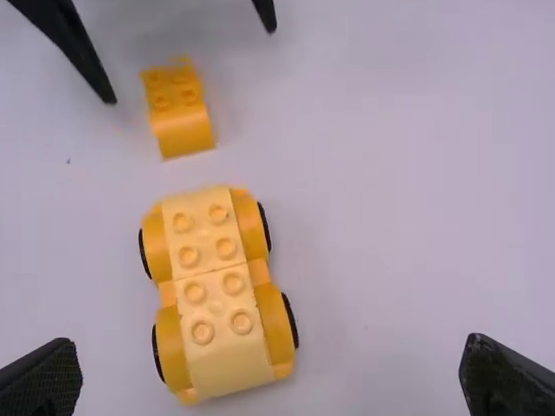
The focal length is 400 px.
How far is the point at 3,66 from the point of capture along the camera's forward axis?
258 millimetres

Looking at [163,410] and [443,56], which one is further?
[443,56]

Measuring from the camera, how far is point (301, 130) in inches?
9.67

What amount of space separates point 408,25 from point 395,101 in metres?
0.07

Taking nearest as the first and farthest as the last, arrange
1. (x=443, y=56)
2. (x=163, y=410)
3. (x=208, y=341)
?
(x=208, y=341), (x=163, y=410), (x=443, y=56)

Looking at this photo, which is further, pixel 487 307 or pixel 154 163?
pixel 154 163

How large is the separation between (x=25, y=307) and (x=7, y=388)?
0.15 m

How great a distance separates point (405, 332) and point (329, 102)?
14.4 cm

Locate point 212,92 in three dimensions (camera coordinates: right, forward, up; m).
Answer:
(-0.042, 0.256, 0.074)

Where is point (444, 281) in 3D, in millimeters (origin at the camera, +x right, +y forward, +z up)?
(87, 208, -38)

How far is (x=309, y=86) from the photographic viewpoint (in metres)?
0.26

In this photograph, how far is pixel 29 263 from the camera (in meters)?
0.20

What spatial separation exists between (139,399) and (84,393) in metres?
0.03

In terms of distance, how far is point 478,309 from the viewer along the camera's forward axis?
203 mm

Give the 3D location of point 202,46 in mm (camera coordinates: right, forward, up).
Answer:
(-52, 273, 111)

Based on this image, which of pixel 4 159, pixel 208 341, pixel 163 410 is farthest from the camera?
pixel 4 159

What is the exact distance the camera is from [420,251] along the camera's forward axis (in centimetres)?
21.5

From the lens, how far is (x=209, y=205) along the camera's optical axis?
0.18 m

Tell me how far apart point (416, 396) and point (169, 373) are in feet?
0.37

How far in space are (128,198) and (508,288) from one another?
8.26 inches

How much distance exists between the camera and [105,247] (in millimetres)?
208

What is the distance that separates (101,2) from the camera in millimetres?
287

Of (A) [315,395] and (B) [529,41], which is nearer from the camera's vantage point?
(A) [315,395]
